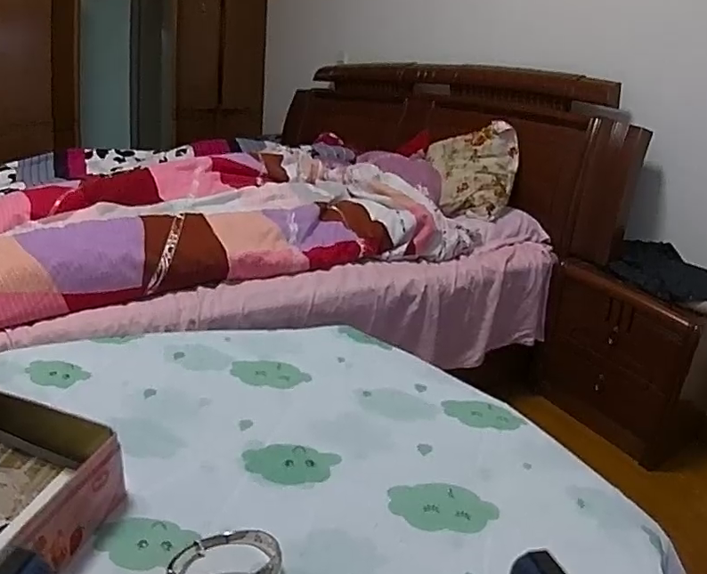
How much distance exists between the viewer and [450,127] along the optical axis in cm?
207.7

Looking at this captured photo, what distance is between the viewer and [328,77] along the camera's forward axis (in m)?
2.852

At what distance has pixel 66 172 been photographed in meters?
1.890

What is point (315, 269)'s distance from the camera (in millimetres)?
1257

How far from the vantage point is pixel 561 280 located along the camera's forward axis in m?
1.614

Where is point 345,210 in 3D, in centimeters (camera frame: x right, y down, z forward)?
(-1.7, -20.5, 145.2)

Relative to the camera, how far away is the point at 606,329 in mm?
1484

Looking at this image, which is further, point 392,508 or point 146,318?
point 146,318

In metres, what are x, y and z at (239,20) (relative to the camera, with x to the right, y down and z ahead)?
(-0.692, -1.866, 3.378)

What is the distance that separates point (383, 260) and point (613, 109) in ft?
3.530

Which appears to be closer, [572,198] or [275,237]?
[275,237]

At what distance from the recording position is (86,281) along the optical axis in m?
0.933

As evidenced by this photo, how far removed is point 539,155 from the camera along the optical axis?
1.776 m

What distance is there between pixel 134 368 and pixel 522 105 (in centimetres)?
181.0

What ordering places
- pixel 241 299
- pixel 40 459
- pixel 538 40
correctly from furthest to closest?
pixel 538 40
pixel 241 299
pixel 40 459

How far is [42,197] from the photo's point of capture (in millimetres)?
1146

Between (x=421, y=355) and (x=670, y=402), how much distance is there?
0.731 meters

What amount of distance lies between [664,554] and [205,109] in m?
3.584

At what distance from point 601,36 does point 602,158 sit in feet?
1.785

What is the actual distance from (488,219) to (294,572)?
5.136 ft

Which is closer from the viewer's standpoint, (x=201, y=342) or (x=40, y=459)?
(x=40, y=459)

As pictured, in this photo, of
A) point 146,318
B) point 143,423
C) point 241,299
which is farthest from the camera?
point 241,299

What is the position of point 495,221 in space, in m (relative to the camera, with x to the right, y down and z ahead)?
(0.458, -0.223, 1.723)
